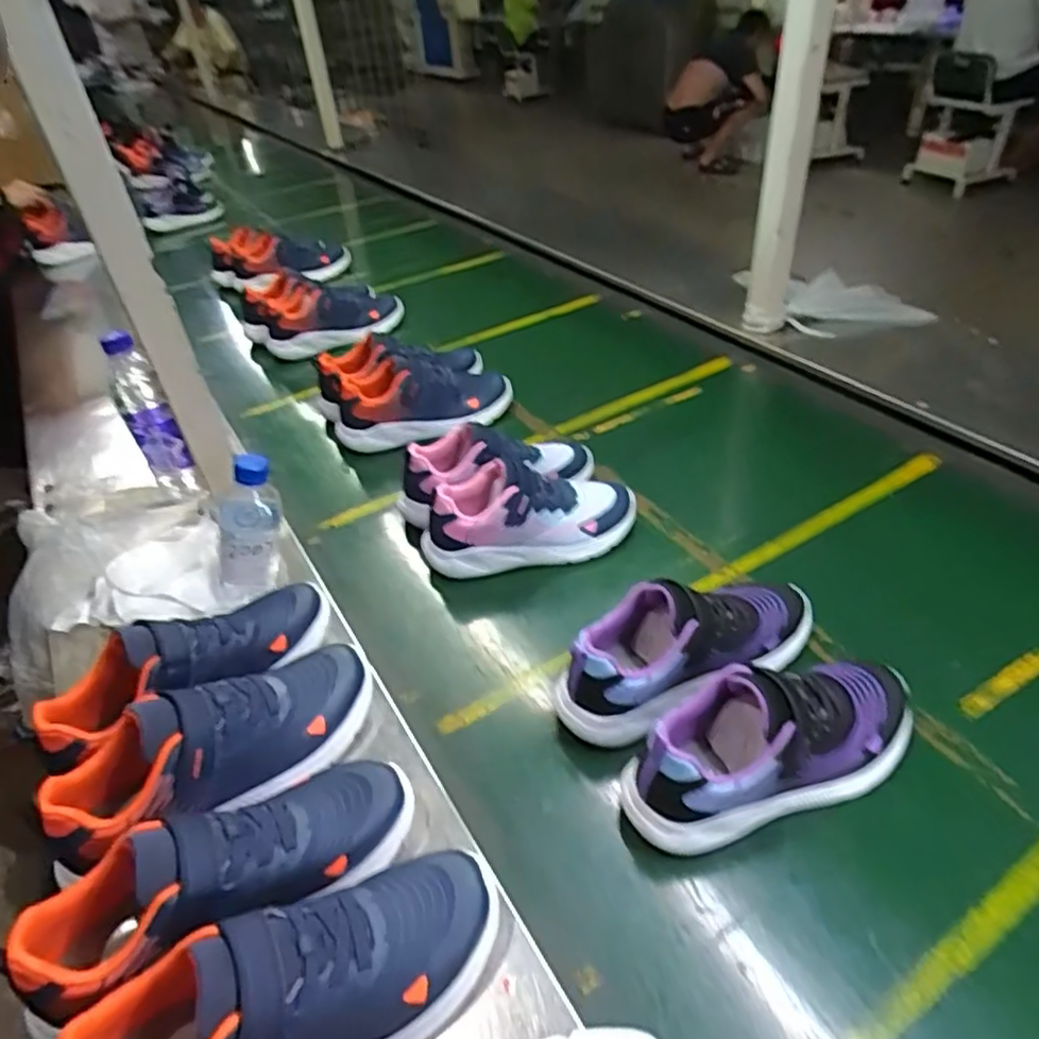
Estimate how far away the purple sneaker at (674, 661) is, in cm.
61.1
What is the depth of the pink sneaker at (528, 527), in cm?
76.9
